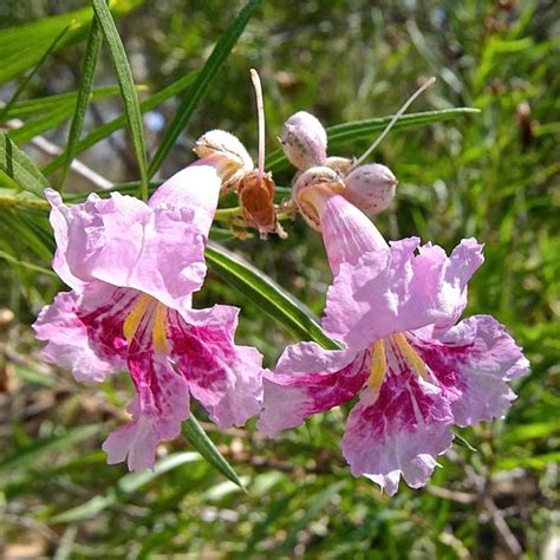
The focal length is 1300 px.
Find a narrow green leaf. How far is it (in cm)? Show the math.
Pixel: (371, 129)
Edge pixels: (267, 157), (477, 110)
Span in the image = sqrt((477 - 267)^2 + (157 - 110)^2) = 215 px
Real span ≈ 3.6 cm
Distance = focal length * real span / span in the image = 1300 * 3.6 / 215 = 21.8 cm
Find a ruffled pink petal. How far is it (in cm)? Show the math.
Pixel: (140, 238)
Edge pixels: (57, 252), (208, 227)
Span in the image = sqrt((208 - 57)^2 + (252 - 227)^2) = 153 px
Real span ≈ 2.1 cm
Distance = focal length * real span / span in the image = 1300 * 2.1 / 153 = 17.8 cm
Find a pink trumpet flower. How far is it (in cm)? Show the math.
Pixel: (395, 350)
Edge pixels: (347, 201), (414, 487)
Span in the image = sqrt((414 - 347)^2 + (487 - 201)^2) = 294 px
Real span ≈ 4.3 cm
Distance = focal length * real span / span in the image = 1300 * 4.3 / 294 = 19.0 cm
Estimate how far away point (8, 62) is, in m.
0.228
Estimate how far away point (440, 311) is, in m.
0.185
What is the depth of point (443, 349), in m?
0.198
